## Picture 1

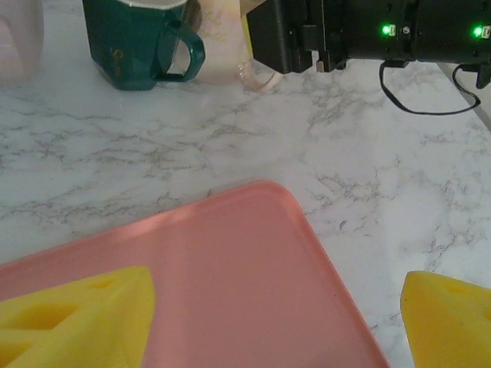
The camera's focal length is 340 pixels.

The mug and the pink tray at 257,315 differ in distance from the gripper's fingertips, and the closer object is the pink tray.
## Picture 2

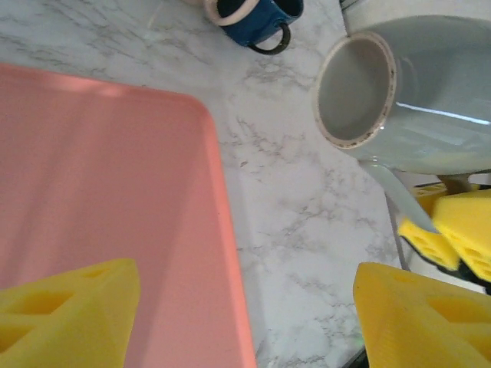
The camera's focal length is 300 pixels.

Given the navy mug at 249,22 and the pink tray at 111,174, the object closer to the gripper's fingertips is the pink tray.
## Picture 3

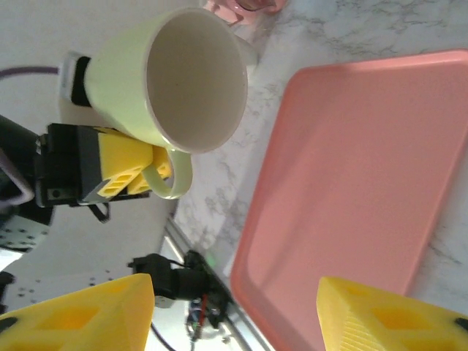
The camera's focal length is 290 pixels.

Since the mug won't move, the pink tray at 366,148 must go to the left in the image to meet it.
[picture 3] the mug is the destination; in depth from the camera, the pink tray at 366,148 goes closer
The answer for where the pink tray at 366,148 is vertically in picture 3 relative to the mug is down.
